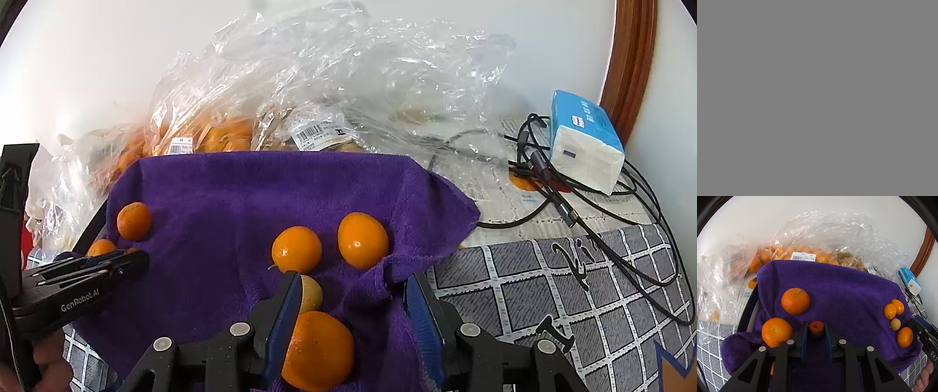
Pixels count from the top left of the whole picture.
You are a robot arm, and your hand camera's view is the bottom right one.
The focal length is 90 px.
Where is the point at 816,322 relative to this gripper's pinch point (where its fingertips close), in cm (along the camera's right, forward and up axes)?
(0.1, -1.3, 0.7)

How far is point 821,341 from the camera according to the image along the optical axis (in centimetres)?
11.9

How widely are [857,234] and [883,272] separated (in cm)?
13.6

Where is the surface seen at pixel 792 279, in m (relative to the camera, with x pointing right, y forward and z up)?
(-0.046, 0.172, 0.041)

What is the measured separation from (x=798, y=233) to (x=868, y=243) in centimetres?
20.2

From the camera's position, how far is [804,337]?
8.6 cm

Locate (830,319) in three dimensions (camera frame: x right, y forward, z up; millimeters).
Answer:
(22, 139, -29)

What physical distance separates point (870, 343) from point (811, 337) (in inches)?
3.92

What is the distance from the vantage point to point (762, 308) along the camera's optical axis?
124 mm

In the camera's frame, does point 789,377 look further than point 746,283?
No

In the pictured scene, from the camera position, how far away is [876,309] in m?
0.162

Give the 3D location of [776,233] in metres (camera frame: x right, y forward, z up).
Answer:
(-0.097, 0.167, 0.162)

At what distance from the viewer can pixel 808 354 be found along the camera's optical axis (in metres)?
0.107

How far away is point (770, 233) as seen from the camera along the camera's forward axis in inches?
8.17

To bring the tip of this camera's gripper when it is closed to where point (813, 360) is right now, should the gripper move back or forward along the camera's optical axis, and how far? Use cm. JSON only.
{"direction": "back", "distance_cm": 2.7}

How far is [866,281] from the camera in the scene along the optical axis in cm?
18.2

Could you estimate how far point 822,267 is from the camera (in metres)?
0.171

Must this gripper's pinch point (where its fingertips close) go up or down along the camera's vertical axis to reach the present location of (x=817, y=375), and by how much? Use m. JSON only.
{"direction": "down", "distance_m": 0.061}

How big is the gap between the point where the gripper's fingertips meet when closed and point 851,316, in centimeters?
6.2

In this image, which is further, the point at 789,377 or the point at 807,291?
the point at 807,291

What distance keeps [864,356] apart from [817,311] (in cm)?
9.7

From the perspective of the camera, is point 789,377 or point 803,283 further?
point 803,283

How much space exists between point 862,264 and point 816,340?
197 mm

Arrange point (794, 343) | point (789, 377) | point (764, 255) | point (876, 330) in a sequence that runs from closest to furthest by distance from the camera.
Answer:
point (789, 377)
point (794, 343)
point (876, 330)
point (764, 255)

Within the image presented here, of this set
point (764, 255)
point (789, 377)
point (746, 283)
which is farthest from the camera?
point (764, 255)

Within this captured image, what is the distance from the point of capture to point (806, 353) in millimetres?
107

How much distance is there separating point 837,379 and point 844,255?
261 mm
